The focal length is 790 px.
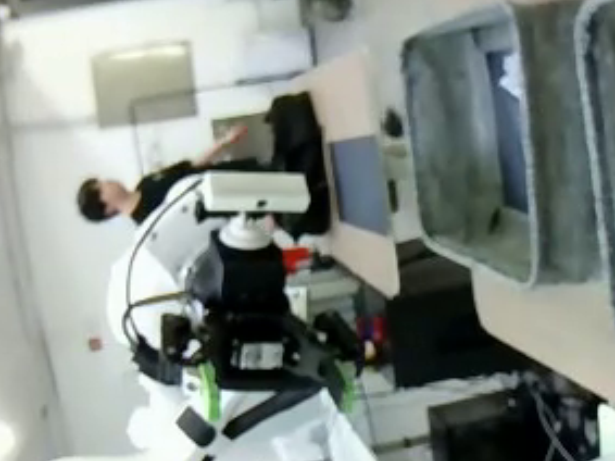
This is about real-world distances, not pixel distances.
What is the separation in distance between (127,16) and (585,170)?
540.4 cm

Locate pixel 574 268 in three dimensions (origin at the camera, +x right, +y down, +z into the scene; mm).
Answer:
(197, 27, 566)

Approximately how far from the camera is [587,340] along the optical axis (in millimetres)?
675

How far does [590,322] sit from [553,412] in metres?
1.926

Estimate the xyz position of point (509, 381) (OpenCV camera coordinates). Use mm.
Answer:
(721, 542, 2766)

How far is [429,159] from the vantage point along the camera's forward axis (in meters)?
0.824

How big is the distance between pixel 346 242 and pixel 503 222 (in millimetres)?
1412

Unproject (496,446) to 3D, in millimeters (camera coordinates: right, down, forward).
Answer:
(632, 732, 2577)

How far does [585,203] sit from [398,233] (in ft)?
4.403

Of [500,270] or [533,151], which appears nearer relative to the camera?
[533,151]

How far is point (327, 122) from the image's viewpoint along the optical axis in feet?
7.468

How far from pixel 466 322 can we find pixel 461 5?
1.167 m

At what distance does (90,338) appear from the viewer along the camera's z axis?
562.0cm

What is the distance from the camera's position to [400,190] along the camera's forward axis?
1.882 m

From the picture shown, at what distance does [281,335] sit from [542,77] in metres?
0.265

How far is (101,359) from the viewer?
5.643 metres

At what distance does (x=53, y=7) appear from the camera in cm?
546.7

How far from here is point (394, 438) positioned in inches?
114.47

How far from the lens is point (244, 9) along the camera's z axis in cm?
559.4

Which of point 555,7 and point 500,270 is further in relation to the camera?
point 500,270
